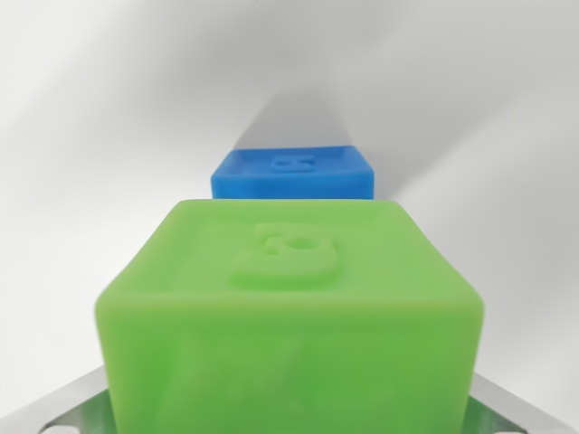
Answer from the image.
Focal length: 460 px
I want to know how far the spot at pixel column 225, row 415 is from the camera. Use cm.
about 7.8 cm
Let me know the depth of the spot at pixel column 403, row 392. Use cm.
about 7.8 cm
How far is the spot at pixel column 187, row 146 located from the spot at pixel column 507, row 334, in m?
about 0.173 m
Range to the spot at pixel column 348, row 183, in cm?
about 14.9 cm
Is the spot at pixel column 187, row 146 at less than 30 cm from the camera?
yep
